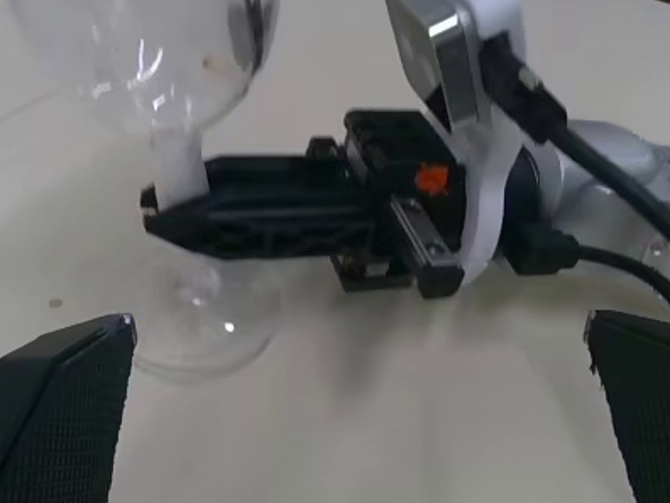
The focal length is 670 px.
Depth difference? the spot at (31,295) vs. the spot at (506,51).
A. 0.090 m B. 0.046 m
Answer: A
Which one is less deep in the scene, the spot at (220,439) or the spot at (207,61)?
A. the spot at (220,439) B. the spot at (207,61)
Answer: B
depth from camera for the spot at (415,441)
A. 0.243 m B. 0.483 m C. 0.343 m D. 0.681 m
Answer: A
How far does the spot at (98,283) lie from the point of view of this shot?
A. 0.269 m B. 2.216 m C. 0.544 m D. 1.098 m
Answer: A
Find the depth of the spot at (515,190).
A. 0.094 m B. 0.146 m C. 0.228 m
Answer: C
